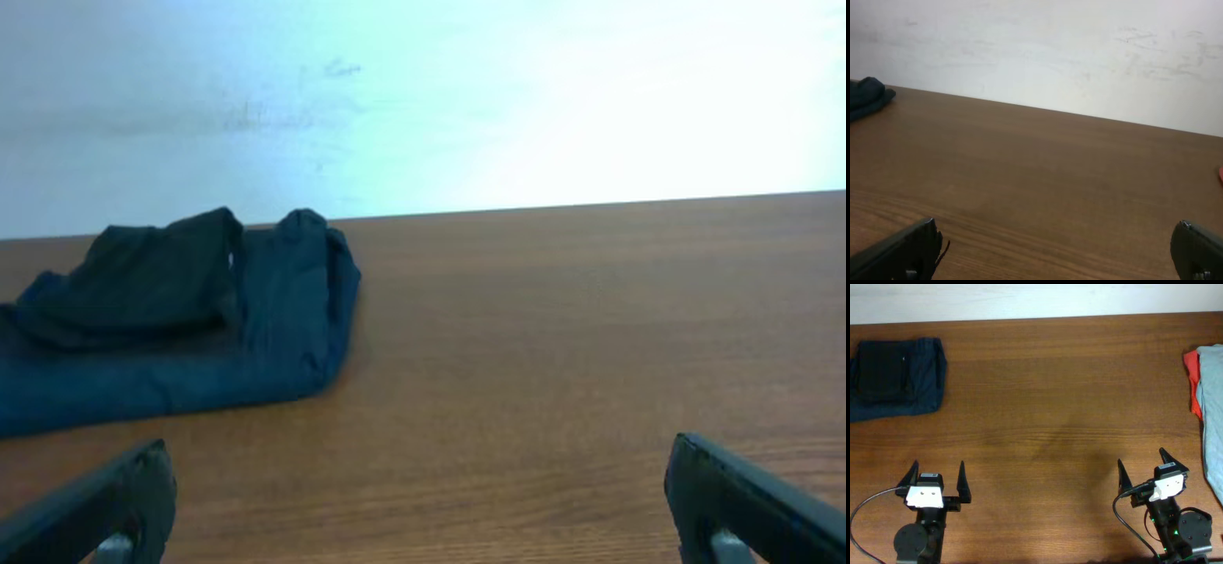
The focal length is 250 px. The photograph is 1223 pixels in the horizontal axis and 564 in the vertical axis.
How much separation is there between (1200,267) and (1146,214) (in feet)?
0.930

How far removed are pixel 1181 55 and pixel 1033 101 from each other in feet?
1.142

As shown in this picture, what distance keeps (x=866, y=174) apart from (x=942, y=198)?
13.7cm

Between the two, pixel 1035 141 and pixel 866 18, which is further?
pixel 866 18

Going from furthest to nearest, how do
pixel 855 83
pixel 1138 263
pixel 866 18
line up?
1. pixel 866 18
2. pixel 855 83
3. pixel 1138 263

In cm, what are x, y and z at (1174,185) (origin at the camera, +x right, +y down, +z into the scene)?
(22.1, 7.3, 38.8)

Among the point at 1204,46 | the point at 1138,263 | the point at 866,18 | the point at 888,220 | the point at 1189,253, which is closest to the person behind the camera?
the point at 1189,253

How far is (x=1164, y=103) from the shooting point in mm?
550

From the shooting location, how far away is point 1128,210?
339mm

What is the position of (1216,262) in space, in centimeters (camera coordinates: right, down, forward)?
(5.1, 3.4, 6.7)

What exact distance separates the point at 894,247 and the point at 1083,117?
563 millimetres

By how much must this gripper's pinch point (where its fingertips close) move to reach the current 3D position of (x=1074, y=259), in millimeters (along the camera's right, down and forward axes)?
(36, 97, 180)

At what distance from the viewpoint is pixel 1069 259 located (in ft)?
0.902

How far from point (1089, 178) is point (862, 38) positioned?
0.717m

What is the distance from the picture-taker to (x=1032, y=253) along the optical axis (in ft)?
0.924

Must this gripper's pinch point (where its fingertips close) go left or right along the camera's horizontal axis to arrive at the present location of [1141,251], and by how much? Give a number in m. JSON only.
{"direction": "right", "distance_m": 0.115}

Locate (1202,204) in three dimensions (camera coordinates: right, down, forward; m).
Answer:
(0.243, 0.095, 0.349)

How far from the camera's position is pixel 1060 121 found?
1.922ft

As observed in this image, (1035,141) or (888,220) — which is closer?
(888,220)

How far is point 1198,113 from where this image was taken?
0.537m

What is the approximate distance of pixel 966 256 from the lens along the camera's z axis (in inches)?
10.95

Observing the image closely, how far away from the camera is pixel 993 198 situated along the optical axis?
357mm

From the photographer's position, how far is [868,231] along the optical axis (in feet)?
0.999

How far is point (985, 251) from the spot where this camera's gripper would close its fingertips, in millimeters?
217

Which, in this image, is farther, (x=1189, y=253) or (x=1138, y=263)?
(x=1138, y=263)

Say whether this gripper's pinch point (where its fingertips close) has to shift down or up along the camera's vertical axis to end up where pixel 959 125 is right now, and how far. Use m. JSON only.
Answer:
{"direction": "up", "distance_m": 0.065}

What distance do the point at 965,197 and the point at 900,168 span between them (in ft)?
0.426
